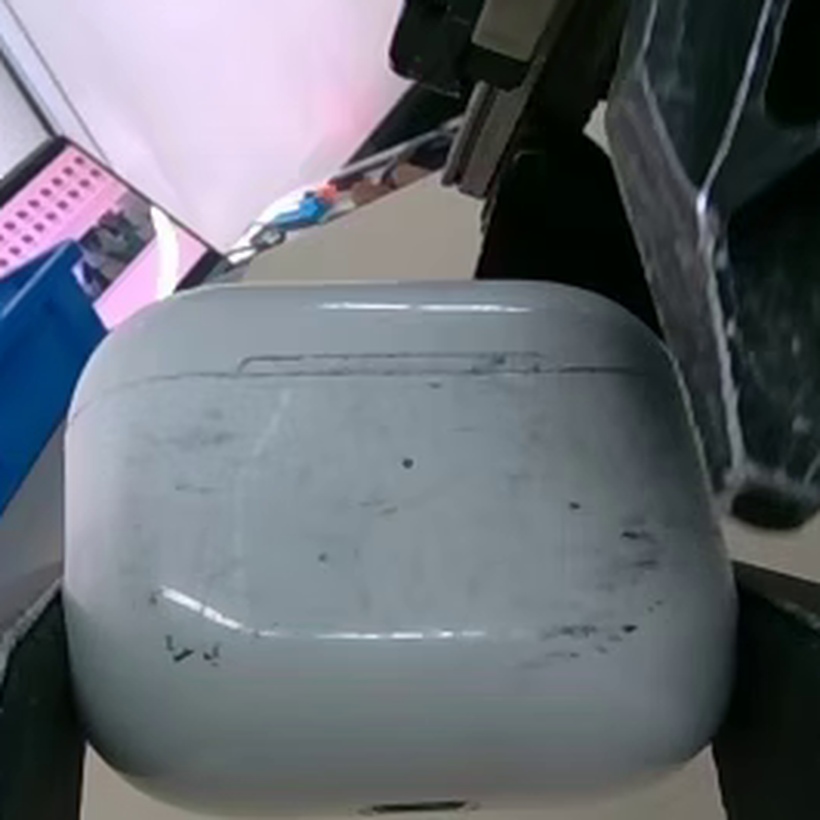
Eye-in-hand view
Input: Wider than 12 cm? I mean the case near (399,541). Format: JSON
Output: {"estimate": false}
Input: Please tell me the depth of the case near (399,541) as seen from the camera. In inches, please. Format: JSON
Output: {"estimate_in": 3.3}
